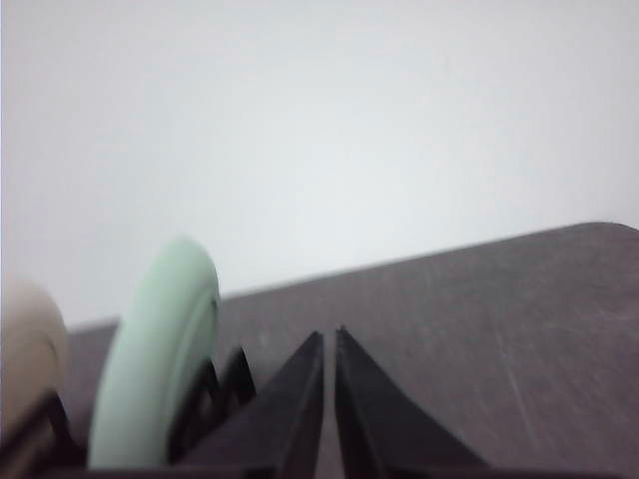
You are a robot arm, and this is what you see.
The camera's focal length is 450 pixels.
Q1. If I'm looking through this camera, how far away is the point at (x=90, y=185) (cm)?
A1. 71.5cm.

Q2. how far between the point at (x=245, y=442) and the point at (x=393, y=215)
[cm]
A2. My estimate is 67.2cm.

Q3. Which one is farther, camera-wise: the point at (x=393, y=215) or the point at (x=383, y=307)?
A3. The point at (x=393, y=215) lies farther out.

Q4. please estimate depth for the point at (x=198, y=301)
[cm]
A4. Roughly 31.2cm from the viewpoint.

